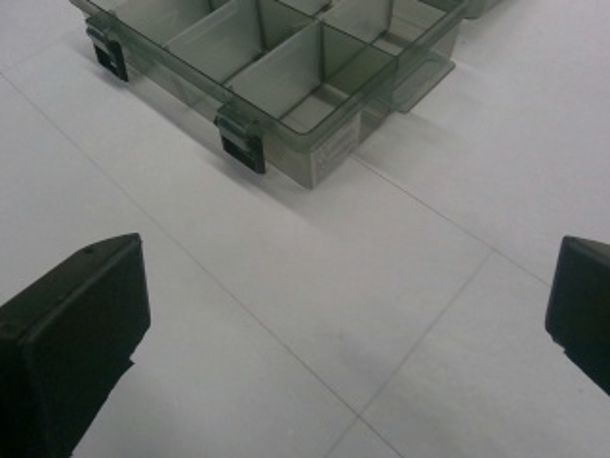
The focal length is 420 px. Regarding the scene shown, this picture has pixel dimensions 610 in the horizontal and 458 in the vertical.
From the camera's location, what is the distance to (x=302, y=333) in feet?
0.564

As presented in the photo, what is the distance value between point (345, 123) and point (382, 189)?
0.129ft

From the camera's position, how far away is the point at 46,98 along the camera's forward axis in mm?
257

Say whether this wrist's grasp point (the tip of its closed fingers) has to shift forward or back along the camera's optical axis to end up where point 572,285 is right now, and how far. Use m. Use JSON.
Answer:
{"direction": "back", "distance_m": 0.030}

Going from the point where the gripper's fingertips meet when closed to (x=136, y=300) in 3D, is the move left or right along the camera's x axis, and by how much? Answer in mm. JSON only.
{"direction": "left", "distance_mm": 43}

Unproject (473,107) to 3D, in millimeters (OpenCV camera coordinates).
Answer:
(93, -67, 226)

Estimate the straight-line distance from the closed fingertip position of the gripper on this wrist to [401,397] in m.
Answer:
0.077

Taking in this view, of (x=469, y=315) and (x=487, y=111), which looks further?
(x=487, y=111)

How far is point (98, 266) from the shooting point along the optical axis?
2.90 inches

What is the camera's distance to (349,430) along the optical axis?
0.152 meters

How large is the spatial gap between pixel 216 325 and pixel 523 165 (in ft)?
0.544

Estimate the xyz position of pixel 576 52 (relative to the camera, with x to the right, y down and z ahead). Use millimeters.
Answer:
(161, -105, 243)

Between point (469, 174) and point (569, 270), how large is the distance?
130mm

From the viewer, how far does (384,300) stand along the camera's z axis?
17.6 cm

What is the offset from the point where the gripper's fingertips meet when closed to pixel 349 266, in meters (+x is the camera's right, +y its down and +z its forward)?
(0.010, 0.010, 0.073)

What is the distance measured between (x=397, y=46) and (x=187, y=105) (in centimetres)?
13.2

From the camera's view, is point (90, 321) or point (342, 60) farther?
point (342, 60)

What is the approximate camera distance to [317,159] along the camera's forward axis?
0.185 metres

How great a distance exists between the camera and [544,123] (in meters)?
0.218

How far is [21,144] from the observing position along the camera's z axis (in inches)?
9.38

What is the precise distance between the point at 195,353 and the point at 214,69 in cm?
15.7

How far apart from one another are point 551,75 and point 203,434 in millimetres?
256

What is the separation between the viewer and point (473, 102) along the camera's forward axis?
228 millimetres

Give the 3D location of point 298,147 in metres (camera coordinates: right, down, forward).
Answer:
(-0.003, -0.034, 0.174)

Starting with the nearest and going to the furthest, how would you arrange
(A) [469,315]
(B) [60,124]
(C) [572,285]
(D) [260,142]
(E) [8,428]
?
(E) [8,428], (C) [572,285], (A) [469,315], (D) [260,142], (B) [60,124]

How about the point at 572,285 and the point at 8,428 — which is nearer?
the point at 8,428

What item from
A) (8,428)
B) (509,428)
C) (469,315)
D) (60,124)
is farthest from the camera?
(60,124)
